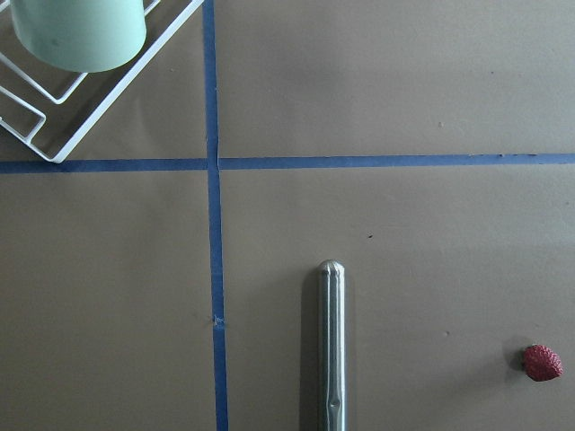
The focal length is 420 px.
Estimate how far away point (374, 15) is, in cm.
37.1
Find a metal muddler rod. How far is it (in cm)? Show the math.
Location: (332, 347)
Endpoints: (319, 345), (345, 345)
Apparent span = 345 − 319 = 26 px
Physical span ≈ 2.2 cm
Distance from the camera = focal length × physical span ÷ apparent span = 420 × 2.2 ÷ 26 = 35.5 cm
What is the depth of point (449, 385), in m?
0.383
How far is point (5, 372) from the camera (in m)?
0.331
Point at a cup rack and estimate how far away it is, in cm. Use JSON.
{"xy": [53, 108], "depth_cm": 33.3}
